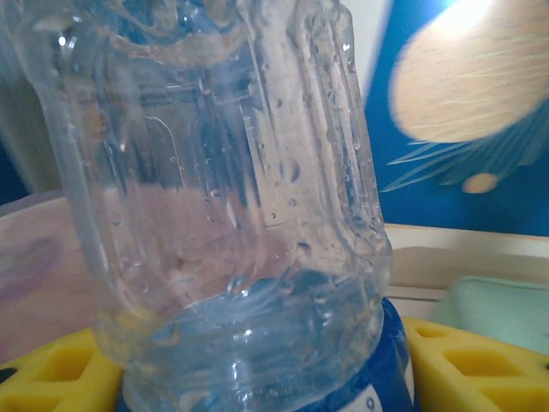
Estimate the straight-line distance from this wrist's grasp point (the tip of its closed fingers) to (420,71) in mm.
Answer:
360

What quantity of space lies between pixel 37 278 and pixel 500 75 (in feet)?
1.589

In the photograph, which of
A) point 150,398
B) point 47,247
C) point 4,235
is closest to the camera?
point 150,398

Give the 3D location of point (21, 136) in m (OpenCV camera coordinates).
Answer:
(-0.301, -0.081, 0.397)

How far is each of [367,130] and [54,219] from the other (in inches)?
13.20

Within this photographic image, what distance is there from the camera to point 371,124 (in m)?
0.406

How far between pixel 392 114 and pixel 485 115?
109 mm

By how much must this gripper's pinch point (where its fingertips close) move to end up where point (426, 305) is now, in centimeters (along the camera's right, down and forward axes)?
(25.0, 13.2, 46.3)

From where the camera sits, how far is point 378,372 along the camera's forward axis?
61mm

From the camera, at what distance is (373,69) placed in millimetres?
363

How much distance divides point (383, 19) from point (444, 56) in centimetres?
8.0

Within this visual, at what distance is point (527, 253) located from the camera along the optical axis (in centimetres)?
54.0

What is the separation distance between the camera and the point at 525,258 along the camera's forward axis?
548 millimetres

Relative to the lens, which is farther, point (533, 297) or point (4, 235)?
point (533, 297)

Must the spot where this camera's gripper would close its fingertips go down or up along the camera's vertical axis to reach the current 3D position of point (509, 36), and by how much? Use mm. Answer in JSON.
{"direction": "up", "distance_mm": 205}

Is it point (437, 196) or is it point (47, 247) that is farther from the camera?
point (437, 196)

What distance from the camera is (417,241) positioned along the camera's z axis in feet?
1.746

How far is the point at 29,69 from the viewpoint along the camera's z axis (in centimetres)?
36.7

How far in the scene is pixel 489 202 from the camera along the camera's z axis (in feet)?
1.564

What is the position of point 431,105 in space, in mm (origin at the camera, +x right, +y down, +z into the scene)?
(180, -116, 387)

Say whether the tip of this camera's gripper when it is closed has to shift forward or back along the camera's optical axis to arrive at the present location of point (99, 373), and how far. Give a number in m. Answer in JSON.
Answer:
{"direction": "back", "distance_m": 0.032}

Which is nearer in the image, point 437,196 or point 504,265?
point 437,196

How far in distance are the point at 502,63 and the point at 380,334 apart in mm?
395

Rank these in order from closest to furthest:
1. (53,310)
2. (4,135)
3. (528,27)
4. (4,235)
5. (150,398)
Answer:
1. (150,398)
2. (4,235)
3. (53,310)
4. (528,27)
5. (4,135)

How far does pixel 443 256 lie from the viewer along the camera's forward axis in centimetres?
55.2

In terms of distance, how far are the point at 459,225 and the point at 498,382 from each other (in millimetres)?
510

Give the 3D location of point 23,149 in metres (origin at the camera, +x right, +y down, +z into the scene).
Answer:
(-0.306, -0.068, 0.406)
